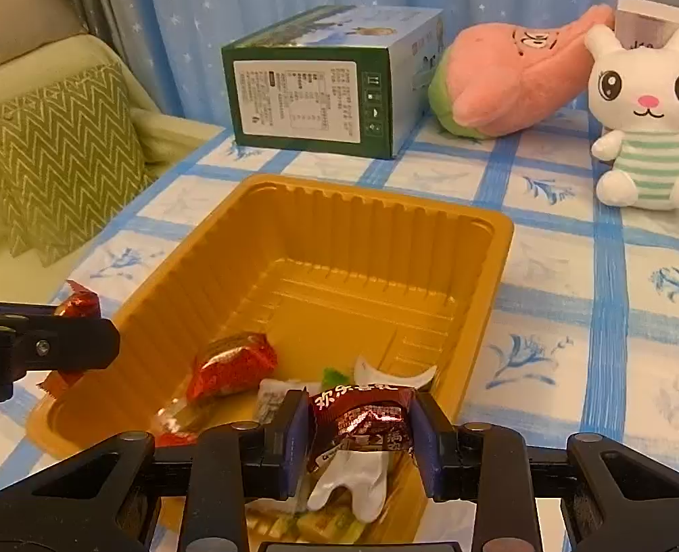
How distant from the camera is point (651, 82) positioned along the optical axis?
0.370 metres

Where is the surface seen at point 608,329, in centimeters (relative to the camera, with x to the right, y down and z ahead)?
(19.4, 3.9, 32.8)

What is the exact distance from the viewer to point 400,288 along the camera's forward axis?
38.5 cm

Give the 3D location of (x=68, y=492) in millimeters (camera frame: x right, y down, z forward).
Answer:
(-46, 36, 71)

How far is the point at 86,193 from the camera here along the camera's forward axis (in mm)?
1084

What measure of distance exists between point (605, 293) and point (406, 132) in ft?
0.988

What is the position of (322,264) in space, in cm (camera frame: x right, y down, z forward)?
(-1.4, -0.9, 41.2)

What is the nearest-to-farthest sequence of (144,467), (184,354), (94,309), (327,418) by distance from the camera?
(144,467), (327,418), (94,309), (184,354)

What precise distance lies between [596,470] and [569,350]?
0.903ft

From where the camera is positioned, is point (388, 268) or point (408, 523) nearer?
point (408, 523)

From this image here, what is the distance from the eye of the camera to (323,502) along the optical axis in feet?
0.778

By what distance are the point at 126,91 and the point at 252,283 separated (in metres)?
1.136

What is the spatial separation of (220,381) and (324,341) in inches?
3.20

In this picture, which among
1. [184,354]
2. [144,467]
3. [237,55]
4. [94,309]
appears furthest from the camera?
[237,55]

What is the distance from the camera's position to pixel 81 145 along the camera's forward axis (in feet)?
3.456

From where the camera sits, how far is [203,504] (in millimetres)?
67

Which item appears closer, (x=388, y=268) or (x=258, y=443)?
(x=258, y=443)

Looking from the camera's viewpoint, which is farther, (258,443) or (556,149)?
(556,149)

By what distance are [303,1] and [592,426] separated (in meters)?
0.922

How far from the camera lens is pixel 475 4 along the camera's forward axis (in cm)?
71.3

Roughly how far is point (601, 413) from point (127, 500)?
0.964ft

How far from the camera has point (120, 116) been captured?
3.704 feet

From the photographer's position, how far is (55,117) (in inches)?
39.18
